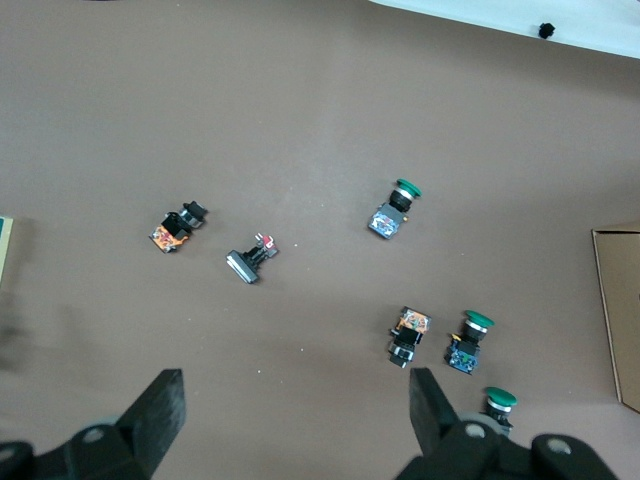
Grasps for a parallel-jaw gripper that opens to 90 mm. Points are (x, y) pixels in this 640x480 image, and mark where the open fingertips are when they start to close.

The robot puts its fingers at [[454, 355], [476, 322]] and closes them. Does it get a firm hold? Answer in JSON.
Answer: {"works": false, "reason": "too_narrow"}

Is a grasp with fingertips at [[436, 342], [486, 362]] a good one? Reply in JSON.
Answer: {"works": true}

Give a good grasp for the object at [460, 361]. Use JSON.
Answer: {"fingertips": [[446, 332], [483, 346]]}

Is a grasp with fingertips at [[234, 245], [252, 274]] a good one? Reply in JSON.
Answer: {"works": false, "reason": "finger_hits_object"}

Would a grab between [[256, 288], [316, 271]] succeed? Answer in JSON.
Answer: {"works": false, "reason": "misses"}

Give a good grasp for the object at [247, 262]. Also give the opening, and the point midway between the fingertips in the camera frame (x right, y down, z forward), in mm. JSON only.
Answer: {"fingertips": [[226, 268], [284, 246]], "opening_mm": 86, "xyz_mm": [-92, 22, 532]}

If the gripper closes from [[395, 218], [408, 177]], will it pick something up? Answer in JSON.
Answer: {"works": false, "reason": "finger_hits_object"}

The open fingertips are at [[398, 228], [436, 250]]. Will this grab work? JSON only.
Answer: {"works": false, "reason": "finger_hits_object"}

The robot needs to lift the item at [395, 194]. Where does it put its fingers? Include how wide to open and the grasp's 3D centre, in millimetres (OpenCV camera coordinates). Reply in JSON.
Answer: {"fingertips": [[376, 198], [412, 222]], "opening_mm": 59, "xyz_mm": [98, -43, 530]}

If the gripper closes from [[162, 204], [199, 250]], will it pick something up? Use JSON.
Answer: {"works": true}

